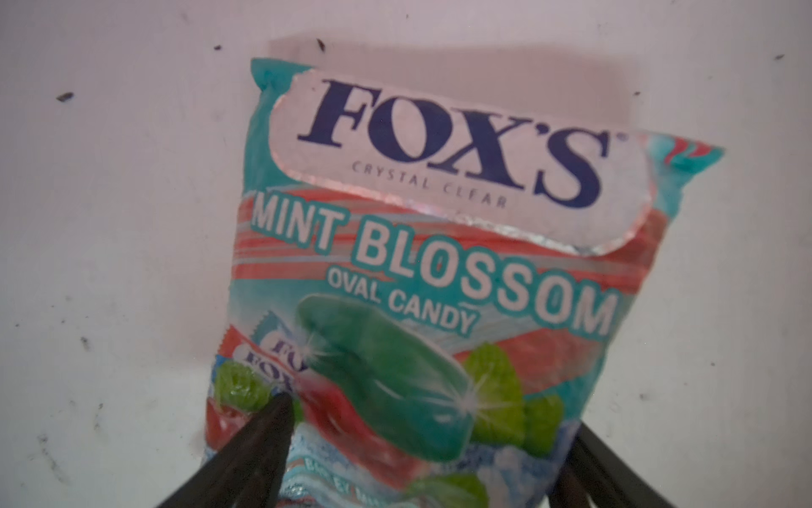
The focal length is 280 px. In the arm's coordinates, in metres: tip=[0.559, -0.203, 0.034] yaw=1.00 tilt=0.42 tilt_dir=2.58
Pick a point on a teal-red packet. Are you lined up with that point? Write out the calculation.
Teal-red packet: at (449, 233)
Going straight down, the gripper lands at: (406, 413)
Gap right in the image ≈ 0.011 m
Gap up in the image ≈ 0.056 m
Image right, in the arm's axes = (cos(yaw), sin(yaw)) = (cos(1.00), sin(1.00)) = (0.540, 0.841)
Image up, in the arm's axes = (-sin(yaw), cos(yaw)) = (-0.841, 0.540)
Move = gap right × image right + gap up × image up = 0.011 × (0.540, 0.841) + 0.056 × (-0.841, 0.540) = (-0.041, 0.039) m
Goal = tip + move = (0.559, -0.203) + (-0.041, 0.039) = (0.518, -0.164) m
Distance to move = √((-0.041)² + 0.039²) = 0.057 m
Lined up (within 0.02 m)? 0.057 ≥ 0.02, so no
